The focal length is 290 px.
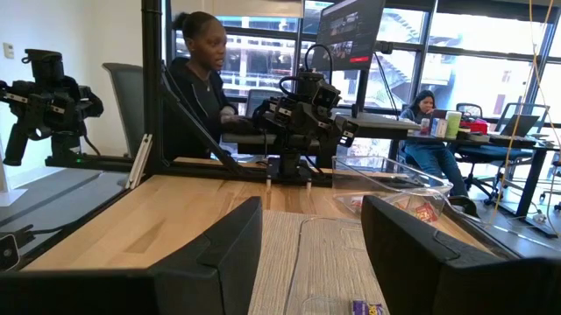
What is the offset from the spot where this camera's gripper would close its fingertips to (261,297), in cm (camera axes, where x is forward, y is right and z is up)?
(24.6, -4.0, -15.6)

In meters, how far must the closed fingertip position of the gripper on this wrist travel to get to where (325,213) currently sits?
0.52

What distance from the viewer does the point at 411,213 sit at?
0.52m

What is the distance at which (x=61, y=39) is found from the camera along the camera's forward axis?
8.781 ft

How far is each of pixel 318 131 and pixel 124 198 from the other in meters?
0.43

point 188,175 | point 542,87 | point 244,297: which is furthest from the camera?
point 542,87

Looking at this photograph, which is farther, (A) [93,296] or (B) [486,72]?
(B) [486,72]

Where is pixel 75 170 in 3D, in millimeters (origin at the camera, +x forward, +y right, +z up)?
(792, -589, -32)

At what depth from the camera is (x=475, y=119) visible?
2.53 m

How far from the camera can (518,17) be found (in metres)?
3.31

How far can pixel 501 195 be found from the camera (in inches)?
121.18

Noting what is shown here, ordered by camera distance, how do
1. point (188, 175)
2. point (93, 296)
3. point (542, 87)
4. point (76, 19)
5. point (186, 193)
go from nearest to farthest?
point (93, 296)
point (186, 193)
point (188, 175)
point (76, 19)
point (542, 87)

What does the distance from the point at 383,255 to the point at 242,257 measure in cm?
4.2

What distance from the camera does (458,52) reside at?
3406 mm

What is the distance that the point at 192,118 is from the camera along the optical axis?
725mm

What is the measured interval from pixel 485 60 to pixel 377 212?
427.6 centimetres

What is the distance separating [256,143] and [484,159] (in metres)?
3.01

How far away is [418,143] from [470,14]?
6.773 ft

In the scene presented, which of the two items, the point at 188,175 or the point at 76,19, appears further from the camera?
the point at 76,19

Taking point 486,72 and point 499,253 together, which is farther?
point 486,72

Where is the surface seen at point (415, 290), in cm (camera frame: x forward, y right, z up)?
(6.9, 3.1, -3.2)

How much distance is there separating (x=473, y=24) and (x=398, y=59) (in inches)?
37.37

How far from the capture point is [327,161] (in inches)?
42.91

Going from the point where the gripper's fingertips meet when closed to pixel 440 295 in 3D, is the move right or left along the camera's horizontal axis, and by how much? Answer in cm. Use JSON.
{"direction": "right", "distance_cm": 2.2}

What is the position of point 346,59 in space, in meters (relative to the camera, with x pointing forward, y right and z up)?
(1.196, 0.258, 0.421)

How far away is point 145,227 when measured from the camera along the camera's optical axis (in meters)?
0.49

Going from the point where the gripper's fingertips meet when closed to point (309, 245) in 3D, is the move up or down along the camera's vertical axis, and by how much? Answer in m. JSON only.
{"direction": "down", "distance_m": 0.128}
